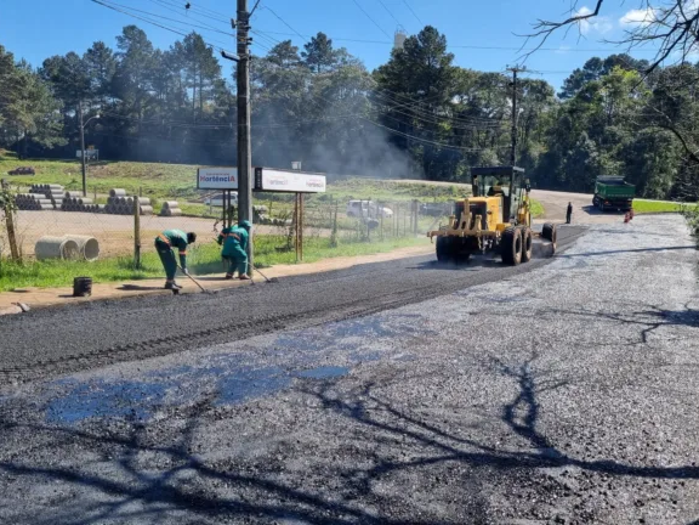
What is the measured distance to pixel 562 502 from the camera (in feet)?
13.8

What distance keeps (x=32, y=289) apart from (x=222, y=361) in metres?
6.32

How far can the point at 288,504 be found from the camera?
4085 millimetres

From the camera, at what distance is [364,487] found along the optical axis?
4335 mm

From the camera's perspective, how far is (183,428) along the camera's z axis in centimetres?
543

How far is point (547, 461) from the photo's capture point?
15.9 feet

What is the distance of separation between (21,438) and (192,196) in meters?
59.0

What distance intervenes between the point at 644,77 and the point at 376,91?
75538 millimetres

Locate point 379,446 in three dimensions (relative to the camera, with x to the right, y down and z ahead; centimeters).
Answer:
(23, 142, 505)

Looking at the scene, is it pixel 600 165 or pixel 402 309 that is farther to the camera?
pixel 600 165

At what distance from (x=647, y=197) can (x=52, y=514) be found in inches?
2690

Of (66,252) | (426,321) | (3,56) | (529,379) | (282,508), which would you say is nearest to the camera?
(282,508)

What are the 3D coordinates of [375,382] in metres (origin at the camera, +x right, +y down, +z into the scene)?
(0.27, 1.24, 6.83)

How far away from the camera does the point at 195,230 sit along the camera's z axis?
30.8 metres

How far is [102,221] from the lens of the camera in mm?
33689

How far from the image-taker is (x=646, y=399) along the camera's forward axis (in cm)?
638

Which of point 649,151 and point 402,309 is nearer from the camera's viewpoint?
point 402,309

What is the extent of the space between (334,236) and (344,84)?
60061 millimetres

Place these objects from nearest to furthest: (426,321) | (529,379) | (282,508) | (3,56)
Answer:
(282,508), (529,379), (426,321), (3,56)

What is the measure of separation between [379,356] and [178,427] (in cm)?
308

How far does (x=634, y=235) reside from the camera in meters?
30.4

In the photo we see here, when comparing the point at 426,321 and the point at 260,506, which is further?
the point at 426,321

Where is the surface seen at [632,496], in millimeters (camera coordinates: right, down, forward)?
(1878, 1548, 4303)
